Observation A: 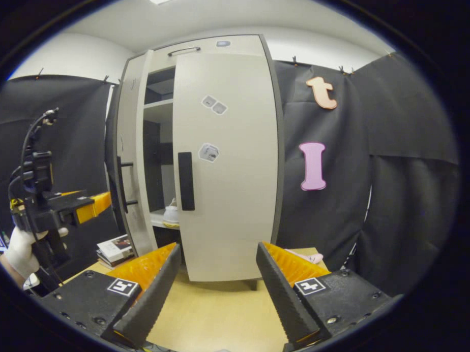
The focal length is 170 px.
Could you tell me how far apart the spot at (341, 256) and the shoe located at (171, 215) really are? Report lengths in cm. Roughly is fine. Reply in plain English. Close to 128 cm.
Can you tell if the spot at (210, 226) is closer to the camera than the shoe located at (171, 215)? yes
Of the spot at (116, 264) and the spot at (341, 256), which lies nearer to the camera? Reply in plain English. The spot at (116, 264) is closer to the camera.
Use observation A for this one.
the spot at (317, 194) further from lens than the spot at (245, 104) yes
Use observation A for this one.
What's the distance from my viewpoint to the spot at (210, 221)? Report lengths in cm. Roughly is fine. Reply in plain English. Looks like 39 cm.
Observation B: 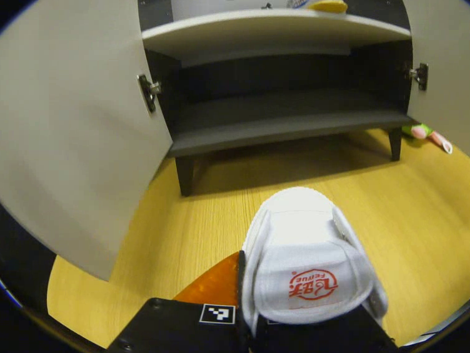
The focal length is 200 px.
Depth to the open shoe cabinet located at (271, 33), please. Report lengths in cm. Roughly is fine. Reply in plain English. The camera is 27 cm from the open shoe cabinet located at (271, 33).
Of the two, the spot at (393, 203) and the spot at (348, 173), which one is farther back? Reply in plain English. The spot at (348, 173) is further away.
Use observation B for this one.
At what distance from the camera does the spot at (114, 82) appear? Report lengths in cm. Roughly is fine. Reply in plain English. It's 17 cm away.
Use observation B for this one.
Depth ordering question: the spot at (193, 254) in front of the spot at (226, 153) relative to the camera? yes
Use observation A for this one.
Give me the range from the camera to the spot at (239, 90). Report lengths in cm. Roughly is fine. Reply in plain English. 35 cm, roughly.
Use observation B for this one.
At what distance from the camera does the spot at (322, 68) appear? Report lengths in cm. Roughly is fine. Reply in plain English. I'd estimate 44 cm.
